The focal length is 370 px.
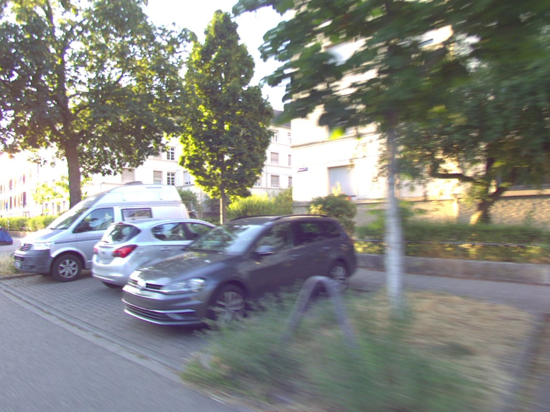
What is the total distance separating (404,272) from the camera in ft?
29.3

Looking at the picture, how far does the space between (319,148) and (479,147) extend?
35.9ft

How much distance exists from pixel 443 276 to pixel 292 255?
4.33 m

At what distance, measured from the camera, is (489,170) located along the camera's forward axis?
31.0ft

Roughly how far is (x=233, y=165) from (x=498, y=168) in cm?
1020

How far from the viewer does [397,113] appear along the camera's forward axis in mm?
4616

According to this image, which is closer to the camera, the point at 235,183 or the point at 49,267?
the point at 49,267

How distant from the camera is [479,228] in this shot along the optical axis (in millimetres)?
8240

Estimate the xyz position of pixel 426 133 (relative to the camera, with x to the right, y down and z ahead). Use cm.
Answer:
(366, -171, 933)

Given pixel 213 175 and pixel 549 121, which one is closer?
pixel 549 121

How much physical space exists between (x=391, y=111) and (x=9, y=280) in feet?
33.3

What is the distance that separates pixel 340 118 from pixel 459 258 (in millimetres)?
6622

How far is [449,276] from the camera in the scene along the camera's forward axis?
26.8ft

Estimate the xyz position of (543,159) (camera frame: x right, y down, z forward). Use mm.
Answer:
(6451, -1078, 9458)

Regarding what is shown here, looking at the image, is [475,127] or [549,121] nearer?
[549,121]

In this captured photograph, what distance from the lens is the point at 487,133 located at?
9.31 meters

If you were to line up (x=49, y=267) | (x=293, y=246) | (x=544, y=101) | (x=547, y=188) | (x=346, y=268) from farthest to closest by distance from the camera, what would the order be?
(x=547, y=188), (x=49, y=267), (x=544, y=101), (x=346, y=268), (x=293, y=246)

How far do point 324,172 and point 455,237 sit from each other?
427 inches

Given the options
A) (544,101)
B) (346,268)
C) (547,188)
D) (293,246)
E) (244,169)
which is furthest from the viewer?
(244,169)

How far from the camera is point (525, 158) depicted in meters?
9.70

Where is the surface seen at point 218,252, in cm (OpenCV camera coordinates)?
(-83, 66, 532)

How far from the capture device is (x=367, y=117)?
177 inches

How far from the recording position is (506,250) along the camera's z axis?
26.2 ft
